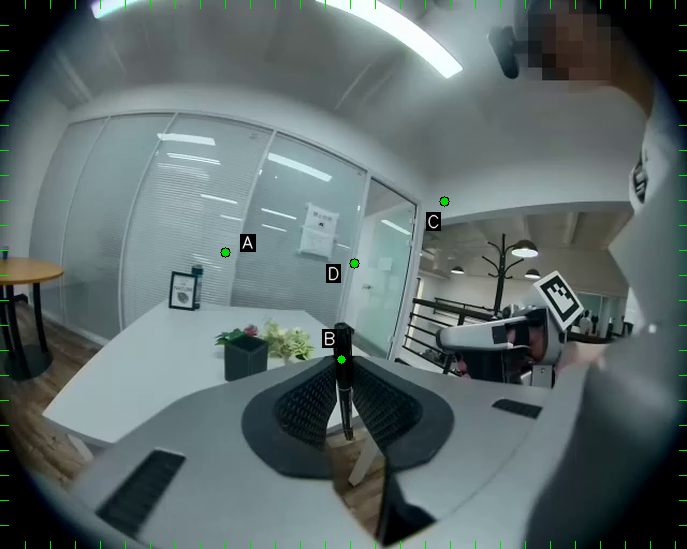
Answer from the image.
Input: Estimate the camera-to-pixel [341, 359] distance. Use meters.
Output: Around 0.10m.
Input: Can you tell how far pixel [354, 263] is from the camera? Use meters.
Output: Around 1.72m.
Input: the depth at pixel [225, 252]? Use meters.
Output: Around 1.16m.
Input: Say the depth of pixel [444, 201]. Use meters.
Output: Around 1.99m.
